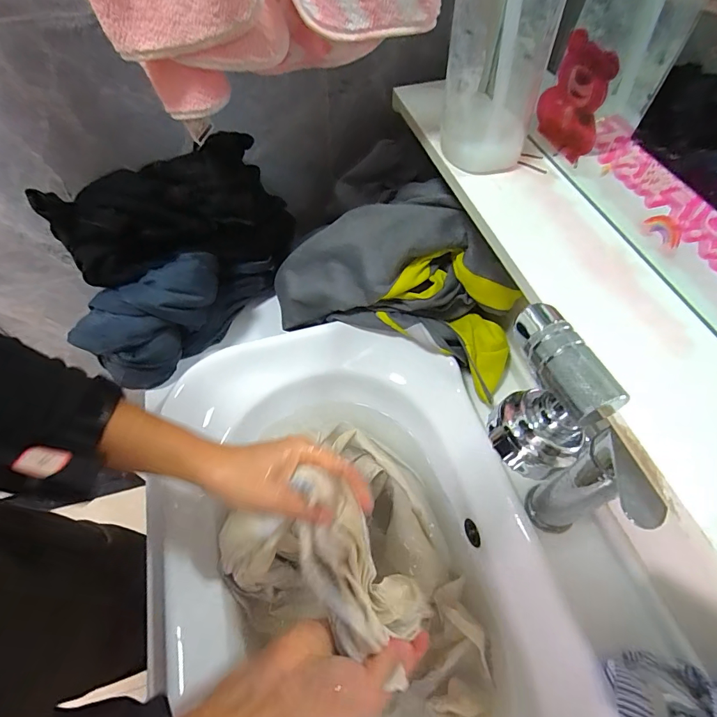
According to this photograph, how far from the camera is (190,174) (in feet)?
1.494

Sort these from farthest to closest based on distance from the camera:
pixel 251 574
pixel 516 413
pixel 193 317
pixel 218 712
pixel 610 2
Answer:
pixel 193 317
pixel 251 574
pixel 610 2
pixel 218 712
pixel 516 413

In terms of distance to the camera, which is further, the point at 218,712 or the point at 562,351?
the point at 218,712

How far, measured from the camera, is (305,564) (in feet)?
1.130

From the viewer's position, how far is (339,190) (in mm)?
507

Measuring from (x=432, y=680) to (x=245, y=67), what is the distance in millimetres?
558

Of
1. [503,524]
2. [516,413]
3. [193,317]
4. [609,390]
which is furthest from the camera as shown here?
[193,317]

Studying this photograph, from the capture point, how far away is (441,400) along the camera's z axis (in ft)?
1.646

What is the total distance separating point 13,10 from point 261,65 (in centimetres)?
27.3

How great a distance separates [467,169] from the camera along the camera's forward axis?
1.272 ft

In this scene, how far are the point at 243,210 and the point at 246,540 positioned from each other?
0.347 m

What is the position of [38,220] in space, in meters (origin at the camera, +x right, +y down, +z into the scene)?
(-0.413, -0.178, 0.538)

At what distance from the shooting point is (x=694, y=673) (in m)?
0.337

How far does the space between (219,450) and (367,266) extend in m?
0.253

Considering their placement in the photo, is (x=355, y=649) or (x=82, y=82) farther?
(x=82, y=82)

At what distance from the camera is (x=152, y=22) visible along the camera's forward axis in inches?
11.39

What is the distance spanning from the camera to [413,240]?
450 millimetres

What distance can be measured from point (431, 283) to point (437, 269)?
2.4cm

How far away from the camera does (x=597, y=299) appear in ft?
1.084

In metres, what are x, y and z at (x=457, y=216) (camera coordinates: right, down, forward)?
(0.105, -0.151, 0.443)

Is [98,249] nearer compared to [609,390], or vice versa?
[609,390]

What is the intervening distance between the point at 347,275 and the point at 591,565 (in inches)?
15.49

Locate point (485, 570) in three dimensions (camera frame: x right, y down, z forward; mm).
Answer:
(134, 224, 440)
